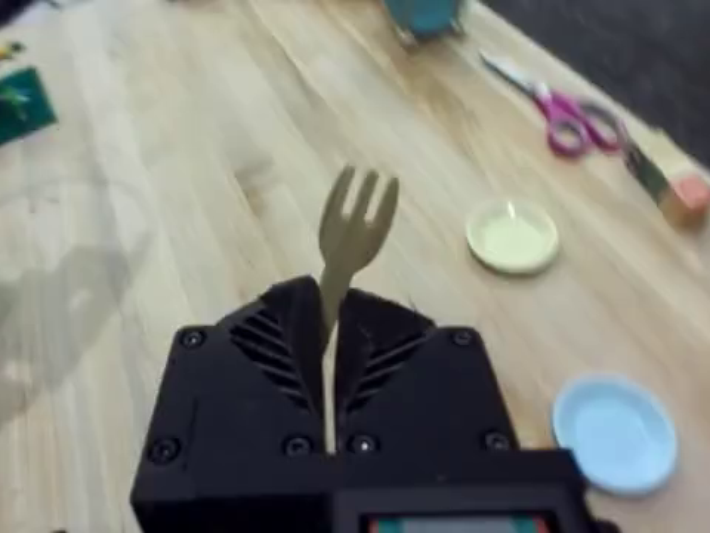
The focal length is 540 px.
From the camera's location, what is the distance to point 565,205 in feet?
1.709

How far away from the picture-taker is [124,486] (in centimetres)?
40.2

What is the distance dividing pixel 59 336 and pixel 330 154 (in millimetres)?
327

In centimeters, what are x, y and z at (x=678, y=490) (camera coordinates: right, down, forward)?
(21.3, 14.8, 37.2)

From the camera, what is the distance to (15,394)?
45.5cm

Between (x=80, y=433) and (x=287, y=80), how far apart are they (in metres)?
0.469

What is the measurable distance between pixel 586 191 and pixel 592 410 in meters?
0.222

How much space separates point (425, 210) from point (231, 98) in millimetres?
306

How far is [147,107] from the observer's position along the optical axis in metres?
0.679

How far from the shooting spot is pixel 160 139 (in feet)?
2.093

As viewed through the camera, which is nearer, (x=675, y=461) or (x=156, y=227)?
(x=675, y=461)

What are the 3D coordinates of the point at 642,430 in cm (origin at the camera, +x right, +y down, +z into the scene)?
(20.0, 11.4, 39.1)

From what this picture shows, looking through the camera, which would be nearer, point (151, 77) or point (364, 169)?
point (364, 169)

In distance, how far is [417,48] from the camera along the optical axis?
2.270 ft

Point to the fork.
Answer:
(357, 221)

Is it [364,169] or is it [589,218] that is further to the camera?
[364,169]

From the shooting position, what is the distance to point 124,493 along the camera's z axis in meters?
0.398

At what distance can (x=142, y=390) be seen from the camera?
0.448 m
